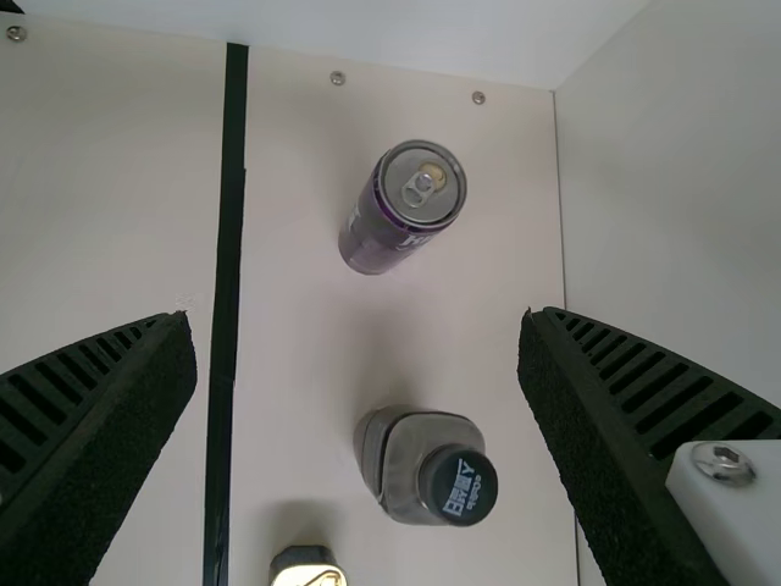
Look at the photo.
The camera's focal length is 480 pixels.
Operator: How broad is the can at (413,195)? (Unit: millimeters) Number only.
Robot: 52
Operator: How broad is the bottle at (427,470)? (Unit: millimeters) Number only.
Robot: 64
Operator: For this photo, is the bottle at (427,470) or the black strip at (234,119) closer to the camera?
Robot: bottle
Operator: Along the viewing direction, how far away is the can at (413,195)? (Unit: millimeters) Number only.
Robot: 278
